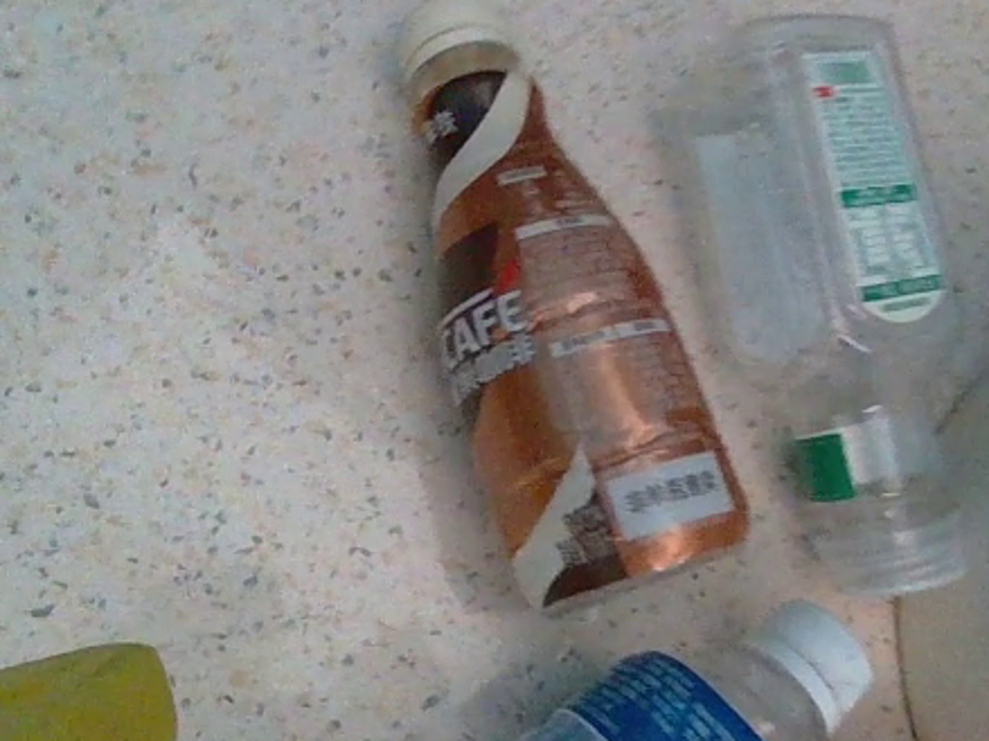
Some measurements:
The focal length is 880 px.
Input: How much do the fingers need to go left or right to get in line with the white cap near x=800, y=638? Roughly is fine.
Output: Right by 5cm.
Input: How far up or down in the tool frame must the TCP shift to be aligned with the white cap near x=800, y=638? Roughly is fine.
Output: Down by 8cm.
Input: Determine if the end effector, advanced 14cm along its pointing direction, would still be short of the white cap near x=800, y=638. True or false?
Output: False.
